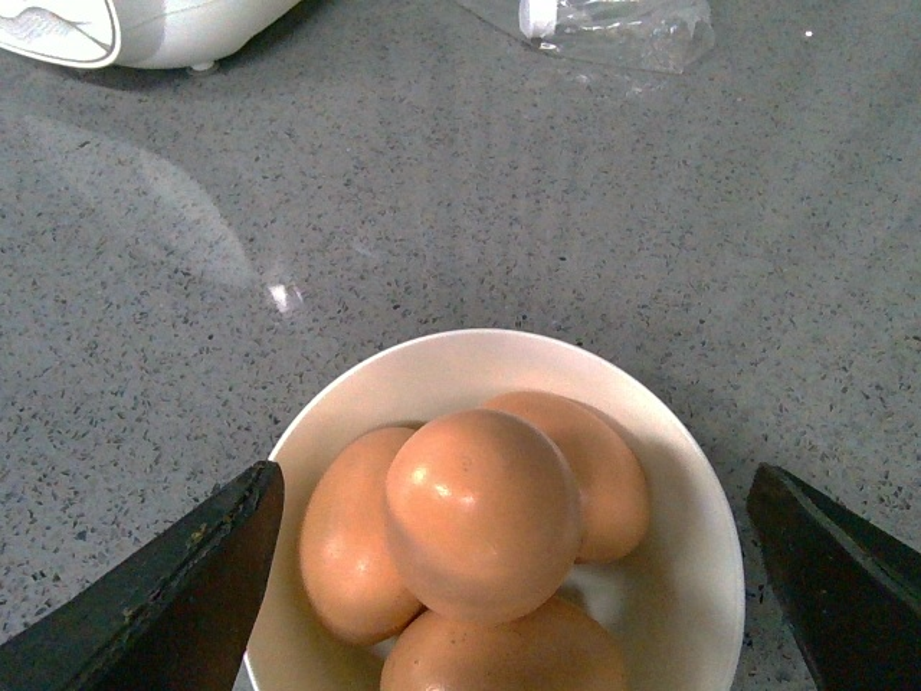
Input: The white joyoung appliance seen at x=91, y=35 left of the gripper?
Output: yes
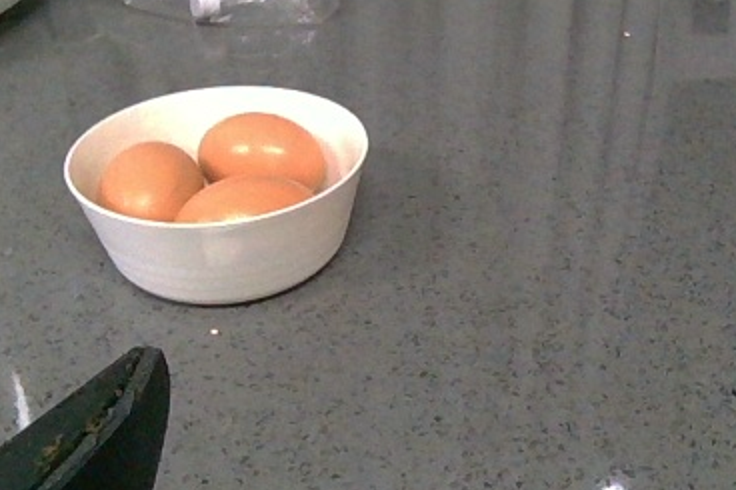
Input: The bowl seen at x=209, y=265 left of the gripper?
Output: yes
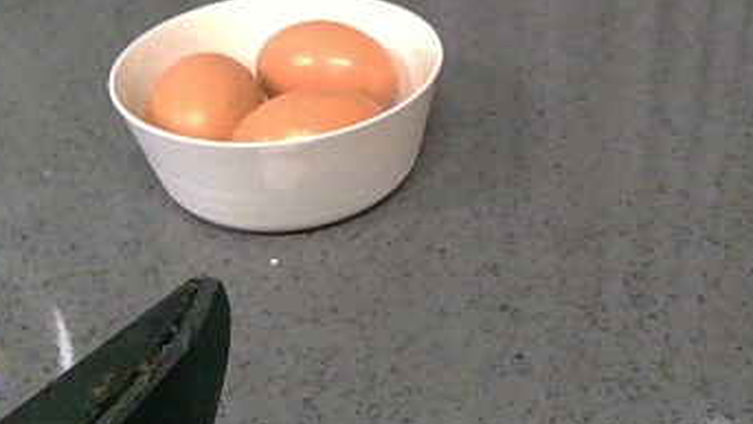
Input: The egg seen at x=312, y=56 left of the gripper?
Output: yes
